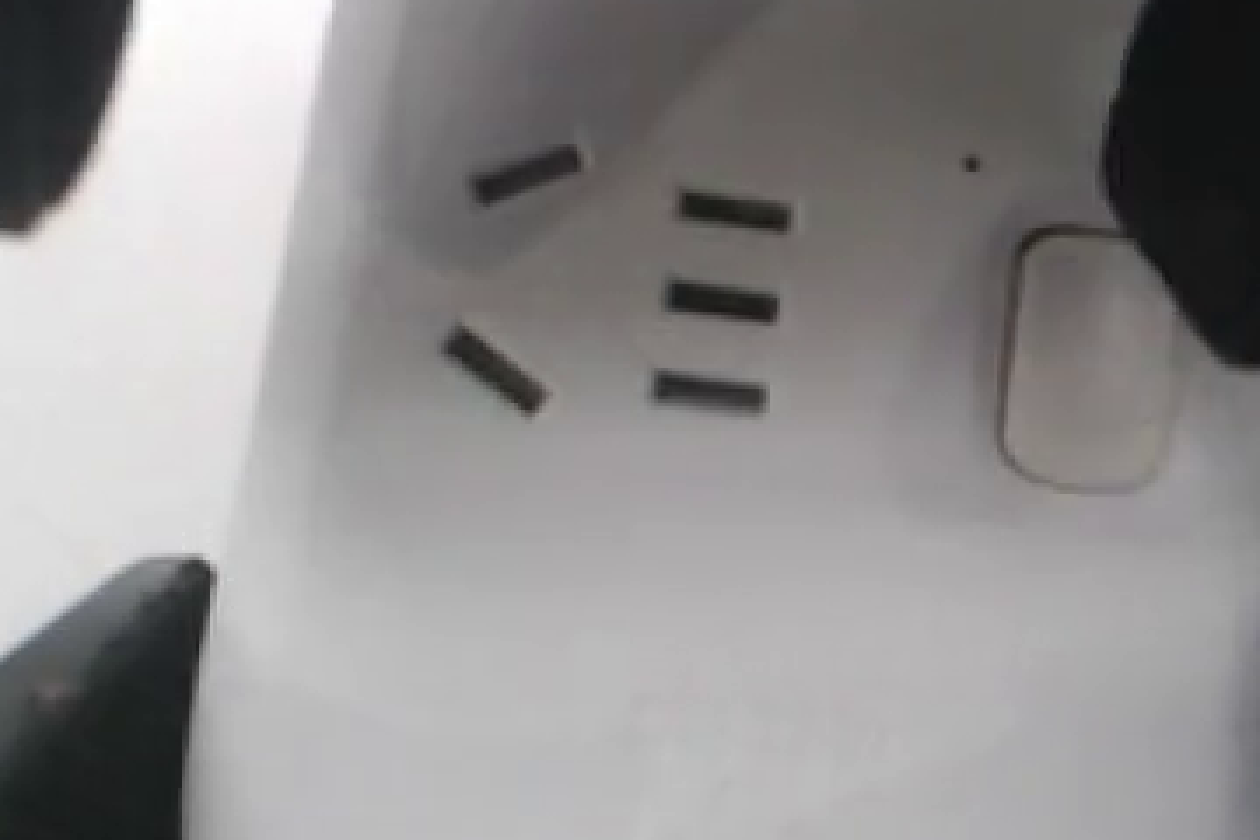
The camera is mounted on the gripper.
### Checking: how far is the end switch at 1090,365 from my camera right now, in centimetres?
10.9

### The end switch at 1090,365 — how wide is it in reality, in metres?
0.012

